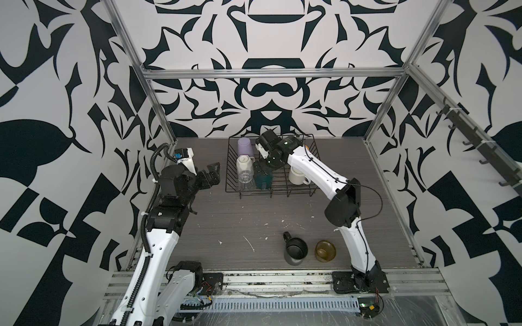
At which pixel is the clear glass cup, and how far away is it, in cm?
(246, 183), 92.2 cm
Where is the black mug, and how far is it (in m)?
(297, 248), 0.831 m
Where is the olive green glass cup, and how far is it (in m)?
(325, 251), 0.820 m
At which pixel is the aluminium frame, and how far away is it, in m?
(407, 73), 0.919 m
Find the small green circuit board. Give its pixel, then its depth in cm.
(369, 308), 71.4 cm
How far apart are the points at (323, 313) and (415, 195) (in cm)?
62.1
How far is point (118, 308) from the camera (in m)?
0.388
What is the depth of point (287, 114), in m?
1.160
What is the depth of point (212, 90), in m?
1.033
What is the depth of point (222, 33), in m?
0.838
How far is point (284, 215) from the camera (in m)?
0.940
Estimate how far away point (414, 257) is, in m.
0.816
